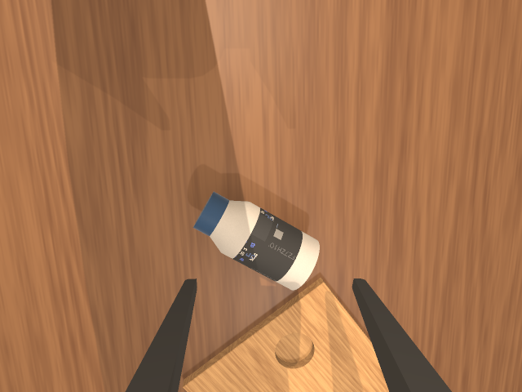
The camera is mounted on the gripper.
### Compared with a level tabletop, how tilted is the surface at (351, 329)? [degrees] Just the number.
0

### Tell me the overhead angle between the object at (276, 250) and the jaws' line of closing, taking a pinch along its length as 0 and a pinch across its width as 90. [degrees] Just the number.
30

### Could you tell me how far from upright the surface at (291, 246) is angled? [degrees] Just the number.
57

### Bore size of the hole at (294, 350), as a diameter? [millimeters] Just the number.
34

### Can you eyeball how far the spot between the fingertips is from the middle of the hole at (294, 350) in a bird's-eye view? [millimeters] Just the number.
114

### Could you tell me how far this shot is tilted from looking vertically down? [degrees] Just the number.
11

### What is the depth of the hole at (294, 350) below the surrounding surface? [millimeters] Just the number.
8

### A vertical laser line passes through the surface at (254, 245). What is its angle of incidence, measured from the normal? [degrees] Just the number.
1

